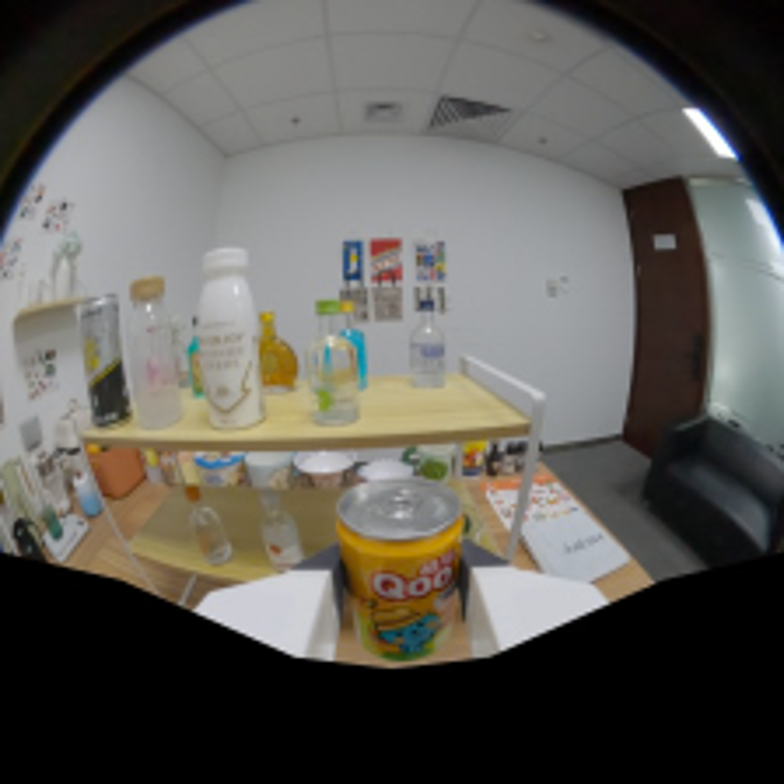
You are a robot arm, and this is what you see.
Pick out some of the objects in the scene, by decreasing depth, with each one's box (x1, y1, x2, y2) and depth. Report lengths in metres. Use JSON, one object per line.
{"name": "white bowl", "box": [357, 458, 413, 480], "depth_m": 0.734}
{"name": "white bowl", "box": [294, 452, 357, 476], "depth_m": 0.701}
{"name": "white book", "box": [486, 480, 630, 581], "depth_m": 0.465}
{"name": "amber glass bottle", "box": [259, 312, 298, 392], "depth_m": 0.325}
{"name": "clear glass liquor bottle", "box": [410, 301, 444, 388], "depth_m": 0.322}
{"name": "blue glass bottle", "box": [340, 301, 368, 388], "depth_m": 0.319}
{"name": "clear glass liquor bottle", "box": [186, 483, 234, 567], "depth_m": 0.255}
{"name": "glass bottle with green cap", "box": [308, 301, 360, 427], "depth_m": 0.220}
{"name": "clear bottle with tan cap", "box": [126, 276, 182, 430], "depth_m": 0.207}
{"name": "white plastic bottle", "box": [200, 248, 266, 430], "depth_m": 0.203}

